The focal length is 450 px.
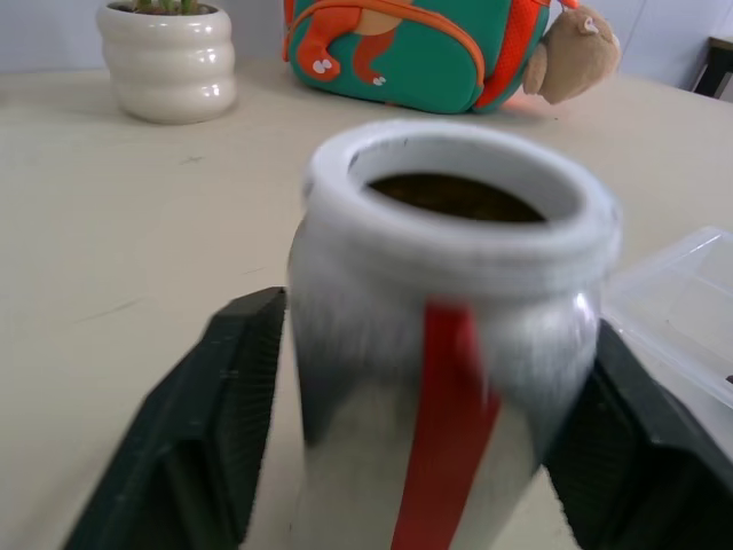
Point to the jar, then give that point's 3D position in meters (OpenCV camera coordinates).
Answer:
[447, 379], at (0.011, 0.013, 0.058)

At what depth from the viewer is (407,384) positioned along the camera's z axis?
60 millimetres

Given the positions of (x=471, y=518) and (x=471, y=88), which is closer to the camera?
(x=471, y=518)

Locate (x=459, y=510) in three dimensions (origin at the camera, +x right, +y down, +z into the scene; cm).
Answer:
(1.5, 3.6, 6.9)

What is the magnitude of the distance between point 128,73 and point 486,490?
402 millimetres

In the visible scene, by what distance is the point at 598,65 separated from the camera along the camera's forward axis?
43.9 cm

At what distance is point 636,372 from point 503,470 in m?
0.02

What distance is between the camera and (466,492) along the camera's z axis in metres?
0.07

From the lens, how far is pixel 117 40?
0.34 metres

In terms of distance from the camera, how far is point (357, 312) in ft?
0.20

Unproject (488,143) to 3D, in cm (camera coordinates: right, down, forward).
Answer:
(1.9, -2.0, 6.9)

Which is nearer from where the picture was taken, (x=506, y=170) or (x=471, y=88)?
(x=506, y=170)

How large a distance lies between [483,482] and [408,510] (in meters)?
0.01

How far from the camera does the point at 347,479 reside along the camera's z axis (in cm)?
6.9

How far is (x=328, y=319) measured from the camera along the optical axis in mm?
63

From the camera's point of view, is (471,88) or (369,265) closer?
(369,265)

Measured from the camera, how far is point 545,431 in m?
0.07

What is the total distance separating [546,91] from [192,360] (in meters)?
0.49
